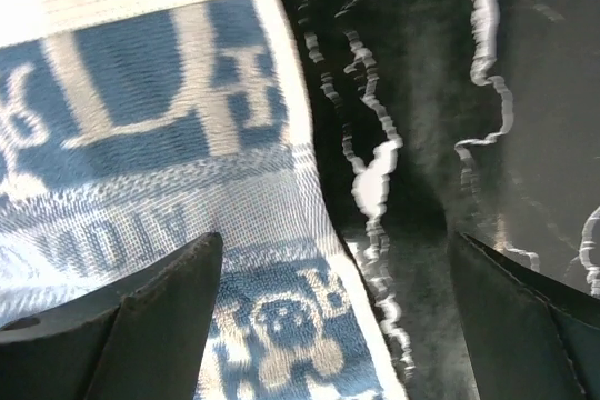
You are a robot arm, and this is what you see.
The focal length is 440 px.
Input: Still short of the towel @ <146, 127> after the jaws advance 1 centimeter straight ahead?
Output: Yes
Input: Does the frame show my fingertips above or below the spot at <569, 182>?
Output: Below
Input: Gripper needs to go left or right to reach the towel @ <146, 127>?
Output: Left
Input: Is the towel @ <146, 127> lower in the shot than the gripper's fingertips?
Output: No
